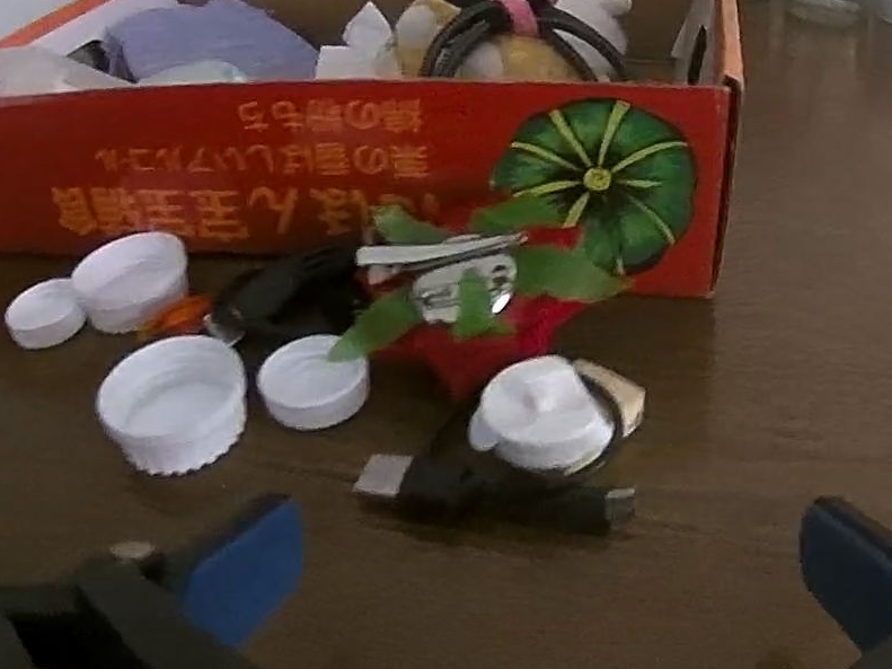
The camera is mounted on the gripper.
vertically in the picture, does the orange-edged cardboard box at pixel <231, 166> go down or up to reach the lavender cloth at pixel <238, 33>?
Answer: up
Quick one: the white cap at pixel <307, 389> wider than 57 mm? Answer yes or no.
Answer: no
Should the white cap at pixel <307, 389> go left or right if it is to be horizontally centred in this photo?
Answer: right
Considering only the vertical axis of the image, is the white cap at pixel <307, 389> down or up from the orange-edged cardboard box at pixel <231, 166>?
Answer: down
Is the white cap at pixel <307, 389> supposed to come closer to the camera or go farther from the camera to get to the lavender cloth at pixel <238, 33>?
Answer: farther
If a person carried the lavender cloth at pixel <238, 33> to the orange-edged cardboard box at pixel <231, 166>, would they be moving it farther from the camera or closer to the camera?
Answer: closer
